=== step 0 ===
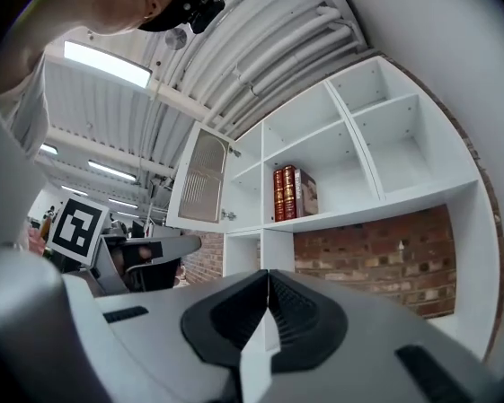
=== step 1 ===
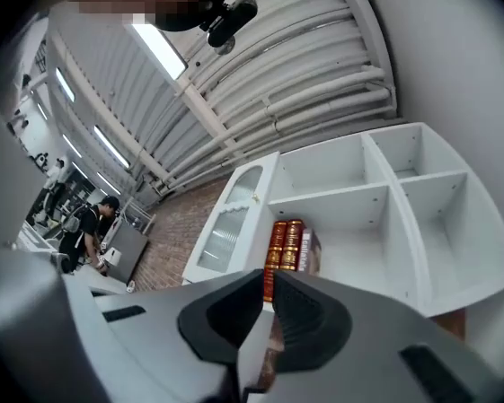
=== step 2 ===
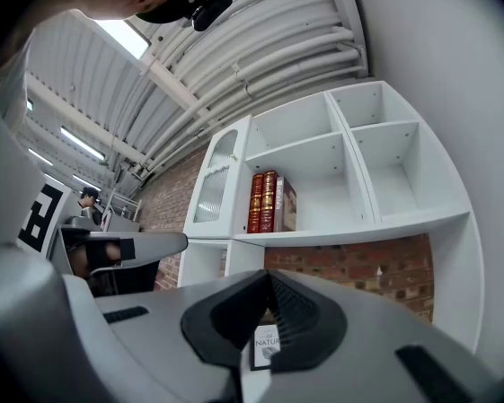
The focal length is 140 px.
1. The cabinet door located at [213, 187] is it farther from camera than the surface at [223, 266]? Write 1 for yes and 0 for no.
0
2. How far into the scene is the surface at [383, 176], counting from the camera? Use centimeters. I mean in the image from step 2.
42.1
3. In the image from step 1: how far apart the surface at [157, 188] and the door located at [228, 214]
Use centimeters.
309.5
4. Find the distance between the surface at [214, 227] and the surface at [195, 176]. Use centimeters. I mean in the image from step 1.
171.4
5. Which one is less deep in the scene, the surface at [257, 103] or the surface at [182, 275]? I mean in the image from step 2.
surface at [182, 275]
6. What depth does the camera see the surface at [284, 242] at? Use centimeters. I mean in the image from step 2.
45.3
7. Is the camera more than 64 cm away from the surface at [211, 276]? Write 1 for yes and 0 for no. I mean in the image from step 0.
1
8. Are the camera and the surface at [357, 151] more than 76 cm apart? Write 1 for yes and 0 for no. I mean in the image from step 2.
0
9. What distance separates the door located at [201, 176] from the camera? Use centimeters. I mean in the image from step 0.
71.2
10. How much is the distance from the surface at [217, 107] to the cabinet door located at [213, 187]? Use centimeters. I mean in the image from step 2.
111.2
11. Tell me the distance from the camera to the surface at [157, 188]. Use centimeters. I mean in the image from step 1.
284.1
